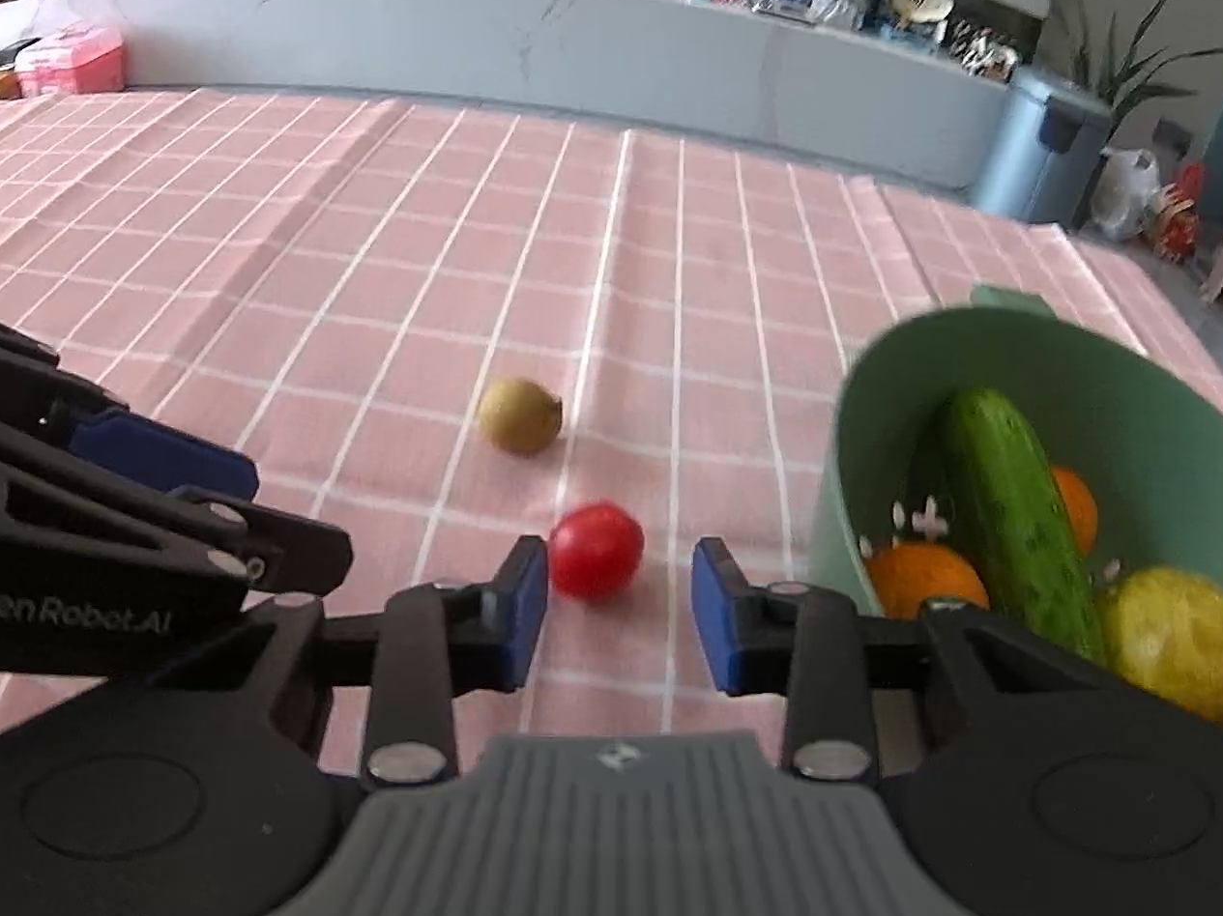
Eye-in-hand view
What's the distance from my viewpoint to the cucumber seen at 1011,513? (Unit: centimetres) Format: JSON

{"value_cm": 18.1}

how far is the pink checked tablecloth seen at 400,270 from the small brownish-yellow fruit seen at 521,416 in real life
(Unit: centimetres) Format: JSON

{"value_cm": 12.5}

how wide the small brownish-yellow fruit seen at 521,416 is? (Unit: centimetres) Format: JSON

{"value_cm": 2.9}

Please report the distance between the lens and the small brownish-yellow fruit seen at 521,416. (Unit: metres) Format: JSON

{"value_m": 0.232}

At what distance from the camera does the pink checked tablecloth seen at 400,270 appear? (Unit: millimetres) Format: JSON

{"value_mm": 316}

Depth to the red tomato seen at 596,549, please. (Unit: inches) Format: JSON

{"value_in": 7.7}

